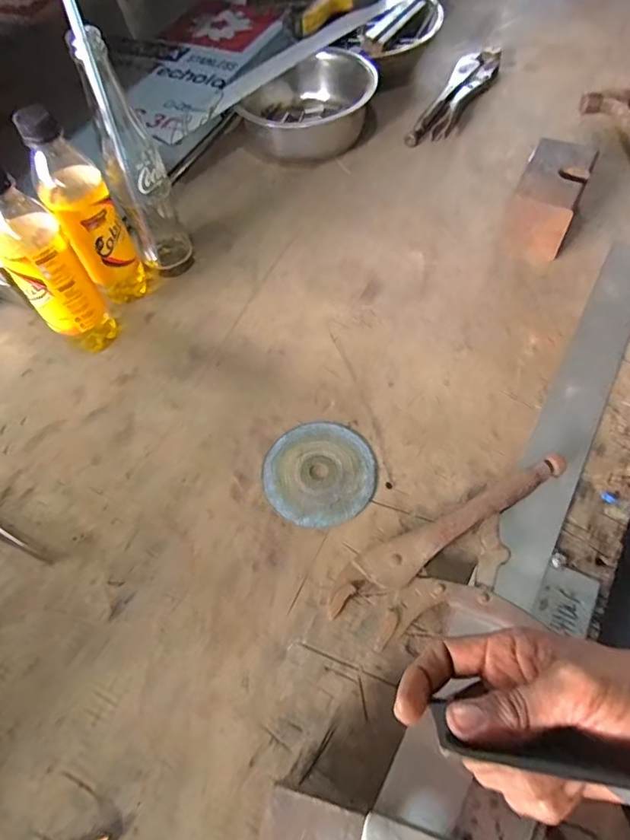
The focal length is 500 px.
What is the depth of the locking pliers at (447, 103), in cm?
68.8
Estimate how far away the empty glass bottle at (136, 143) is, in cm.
48.0
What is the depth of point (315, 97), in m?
0.618
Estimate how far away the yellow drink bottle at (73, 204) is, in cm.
47.5
